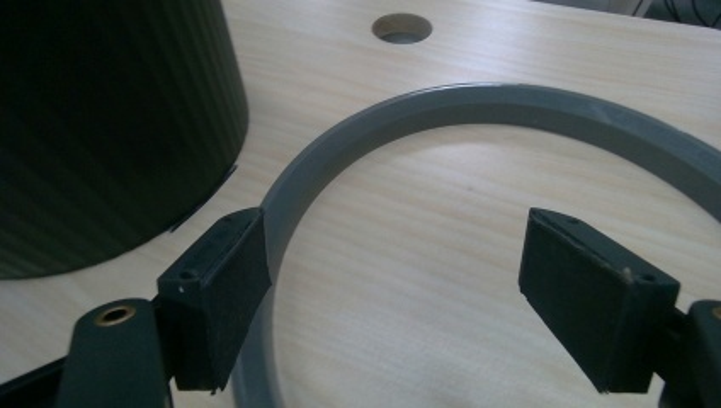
Prompt: what is distance of the surface at (692,121) to the camera
Roughly is fine.
Response: ~9 inches

Prompt: Estimate the distance from the camera to the surface at (597,208). Roughly is fine.
Response: ~8 inches

Prompt: Estimate depth: the surface at (420,390). Roughly is fine.
Response: ~6 inches

Prompt: Which is farther away in this picture, the surface at (259,255) or the surface at (233,376)?
Response: The surface at (233,376)

Prompt: More than 30 inches between the camera and the surface at (303,43)?
Response: No

Prompt: From where this photo was taken, how far away is the surface at (281,104)? Roughly is fine.
Response: ~10 inches

